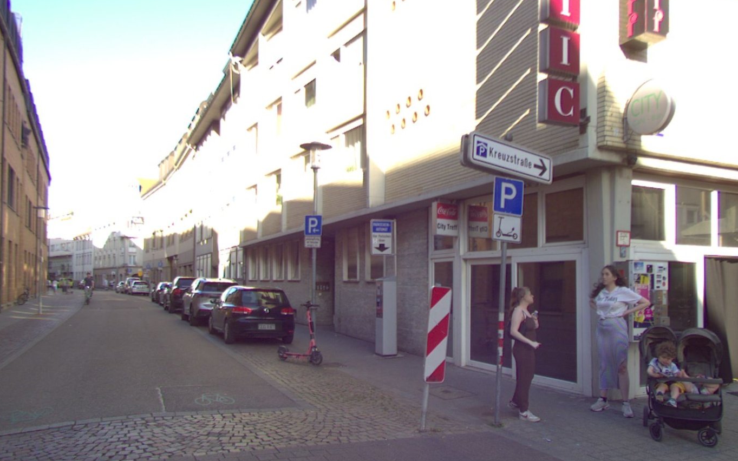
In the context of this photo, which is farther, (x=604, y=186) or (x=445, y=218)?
(x=445, y=218)

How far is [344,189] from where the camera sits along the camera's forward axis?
48.9 feet

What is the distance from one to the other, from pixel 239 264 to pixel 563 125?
22253mm

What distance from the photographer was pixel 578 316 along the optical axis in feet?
24.8

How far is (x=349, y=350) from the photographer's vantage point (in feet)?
41.1

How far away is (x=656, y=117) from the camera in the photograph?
647 cm

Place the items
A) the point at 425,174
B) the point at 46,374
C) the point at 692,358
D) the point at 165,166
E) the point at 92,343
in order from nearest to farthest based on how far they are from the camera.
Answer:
the point at 692,358 → the point at 46,374 → the point at 425,174 → the point at 92,343 → the point at 165,166

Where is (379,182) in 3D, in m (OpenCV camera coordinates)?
(0.26, -1.08, 12.54)

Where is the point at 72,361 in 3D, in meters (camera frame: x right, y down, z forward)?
(-5.44, 2.34, 9.78)

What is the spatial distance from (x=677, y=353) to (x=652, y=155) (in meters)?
2.82

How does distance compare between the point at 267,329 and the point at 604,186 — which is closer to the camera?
the point at 604,186

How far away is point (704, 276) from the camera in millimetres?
7924

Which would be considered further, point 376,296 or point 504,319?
point 376,296

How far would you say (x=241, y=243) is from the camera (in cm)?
2552

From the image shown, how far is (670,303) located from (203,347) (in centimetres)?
942

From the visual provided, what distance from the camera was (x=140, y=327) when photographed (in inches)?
663

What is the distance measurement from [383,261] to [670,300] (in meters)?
7.40

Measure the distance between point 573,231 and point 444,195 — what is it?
2.59m

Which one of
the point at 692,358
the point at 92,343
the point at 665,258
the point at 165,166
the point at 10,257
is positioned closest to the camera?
the point at 692,358

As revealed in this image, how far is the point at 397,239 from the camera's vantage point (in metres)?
11.6

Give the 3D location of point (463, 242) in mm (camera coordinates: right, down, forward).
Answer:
(1750, 215, 10054)

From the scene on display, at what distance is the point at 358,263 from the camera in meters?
15.1

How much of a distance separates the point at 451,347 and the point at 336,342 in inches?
174
